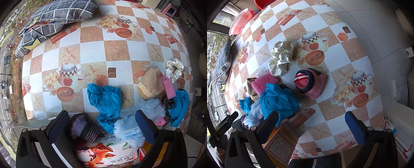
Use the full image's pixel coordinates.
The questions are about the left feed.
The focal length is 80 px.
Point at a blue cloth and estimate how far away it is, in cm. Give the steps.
Position in the image: (106, 102)
Opposite edges: (100, 125), (105, 85)
Apparent span = √((105 − 100)² + (125 − 85)²) = 40 px
True span ≈ 9.2 cm
Distance from the camera = focal length × true span ÷ apparent span = 80 × 9.2 ÷ 40 = 18.4 cm
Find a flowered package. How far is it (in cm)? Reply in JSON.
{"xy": [107, 154], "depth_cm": 13.4}
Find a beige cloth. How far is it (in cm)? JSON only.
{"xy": [150, 84], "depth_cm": 15.0}
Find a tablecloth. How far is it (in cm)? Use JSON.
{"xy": [115, 51], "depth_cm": 19.3}
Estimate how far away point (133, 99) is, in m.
0.196
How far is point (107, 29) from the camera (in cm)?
19.0
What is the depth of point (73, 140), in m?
0.158
